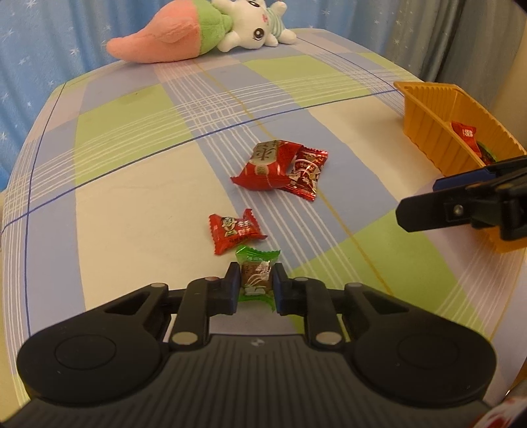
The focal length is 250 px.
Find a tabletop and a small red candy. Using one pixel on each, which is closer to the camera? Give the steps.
Tabletop: pixel (131, 197), depth ≈ 21.1 cm
Small red candy: pixel (235, 232), depth ≈ 17.9 cm
Compare the depths: 17.9 < 21.1
Closer to the camera: small red candy
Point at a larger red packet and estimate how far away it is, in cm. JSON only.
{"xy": [266, 165], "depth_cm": 19.5}
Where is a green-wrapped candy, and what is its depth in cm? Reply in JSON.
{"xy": [256, 275], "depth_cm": 14.3}
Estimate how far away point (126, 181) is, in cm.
22.2
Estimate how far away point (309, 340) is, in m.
0.061
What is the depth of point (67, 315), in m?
0.141
